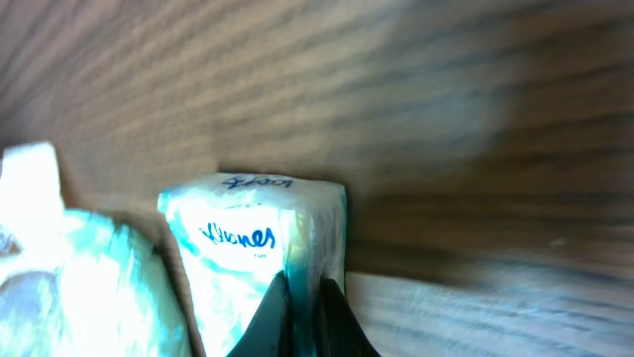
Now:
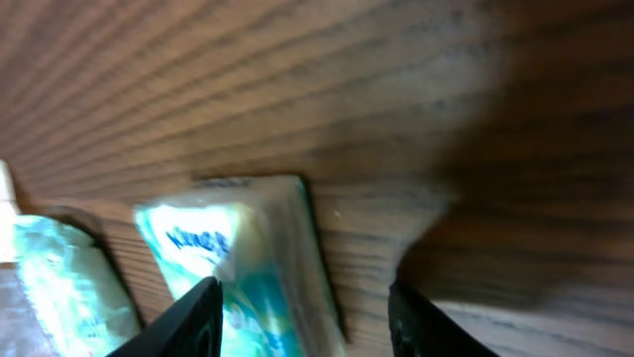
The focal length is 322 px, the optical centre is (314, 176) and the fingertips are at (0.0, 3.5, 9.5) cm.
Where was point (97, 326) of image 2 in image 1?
[149, 350]
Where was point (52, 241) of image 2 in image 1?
[104, 242]
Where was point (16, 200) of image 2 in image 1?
[61, 191]
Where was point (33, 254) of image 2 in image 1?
[82, 256]
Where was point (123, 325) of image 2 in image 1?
[176, 349]
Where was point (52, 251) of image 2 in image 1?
[106, 254]
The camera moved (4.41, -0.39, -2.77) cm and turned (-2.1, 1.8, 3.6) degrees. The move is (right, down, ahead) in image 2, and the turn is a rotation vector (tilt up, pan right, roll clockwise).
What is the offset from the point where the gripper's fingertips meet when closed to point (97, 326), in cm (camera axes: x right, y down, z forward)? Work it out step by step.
In image 1: (149, 350)
Lens distortion: small
Corrected for the turn = (149, 350) rotated by (2.1, -1.8, -3.6) degrees = (150, 348)
Shift in x = 150 − 97 = 53 px
Pixels from centre = 150 − 314 = -164 px
Depth = (focal length × move right − pixels from centre × move ahead) / shift = (322 × 4.41 − (-164) × (-2.77)) / 53 = (1420.02 − 454.28) / 53 = 965.74 / 53 = 18.2 cm
Right of the camera ≈ -12.4 cm
Down from the camera ≈ 8.6 cm
Offset = (right, down, depth) − fingertips = (-12.4, 8.6, 18.2) − (0.0, 3.5, 9.5) = (-12.4, 5.1, 8.7) cm
Between the fingers? no
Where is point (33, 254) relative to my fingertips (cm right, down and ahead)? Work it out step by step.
In image 1: (82, 256)
Lens distortion: small
Corrected for the turn = (82, 256) rotated by (2.1, -1.8, -3.6) degrees = (74, 260)
Shift in x = 74 − 33 = 41 px
Pixels from centre = 74 − 314 = -240 px
Depth = (focal length × move right − pixels from centre × move ahead) / shift = (322 × 4.41 − (-240) × (-2.77)) / 41 = (1420.02 − 664.8) / 41 = 755.22 / 41 = 18.4 cm
Right of the camera ≈ -16.3 cm
Down from the camera ≈ 4.5 cm
Offset = (right, down, depth) − fingertips = (-16.3, 4.5, 18.4) − (0.0, 3.5, 9.5) = (-16.3, 1.0, 8.9) cm
Between the fingers? no
